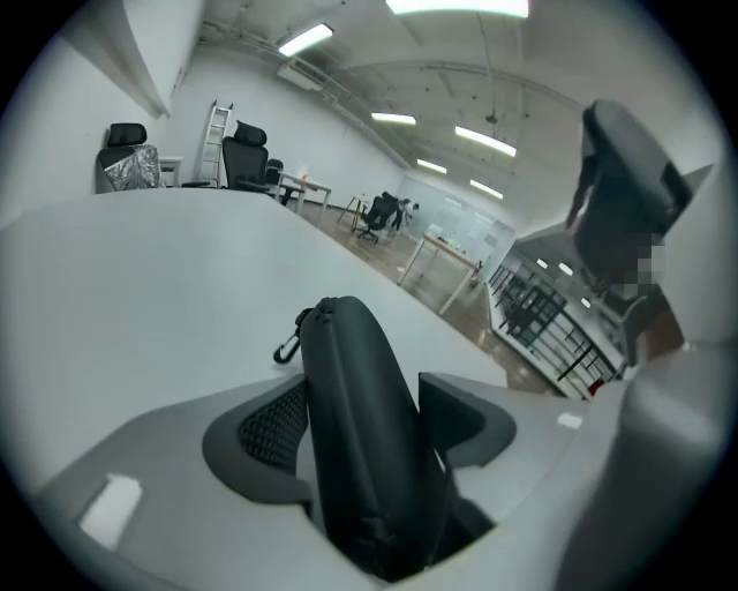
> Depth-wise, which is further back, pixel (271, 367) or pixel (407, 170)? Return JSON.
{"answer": "pixel (407, 170)"}
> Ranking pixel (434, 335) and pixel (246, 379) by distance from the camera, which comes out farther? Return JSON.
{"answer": "pixel (434, 335)"}
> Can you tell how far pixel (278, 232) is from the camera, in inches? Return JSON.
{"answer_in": 15.1}
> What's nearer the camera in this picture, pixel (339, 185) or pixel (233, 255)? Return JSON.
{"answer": "pixel (233, 255)"}
